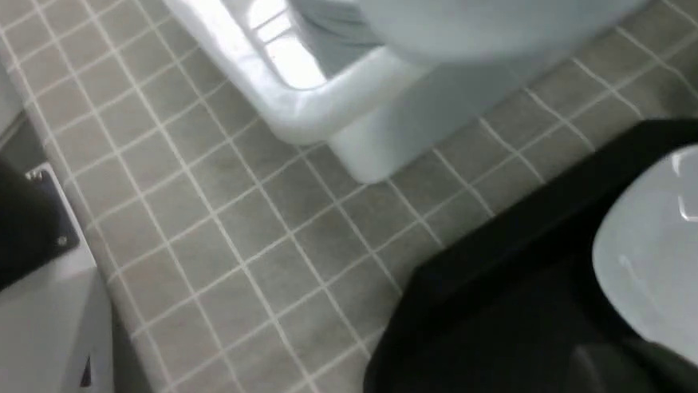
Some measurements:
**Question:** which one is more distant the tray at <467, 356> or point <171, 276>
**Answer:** point <171, 276>

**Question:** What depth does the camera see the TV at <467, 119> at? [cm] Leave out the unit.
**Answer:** not visible

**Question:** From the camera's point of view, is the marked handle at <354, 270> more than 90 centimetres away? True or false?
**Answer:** marked handle not found

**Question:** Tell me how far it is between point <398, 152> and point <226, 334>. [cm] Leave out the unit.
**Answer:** 16.5

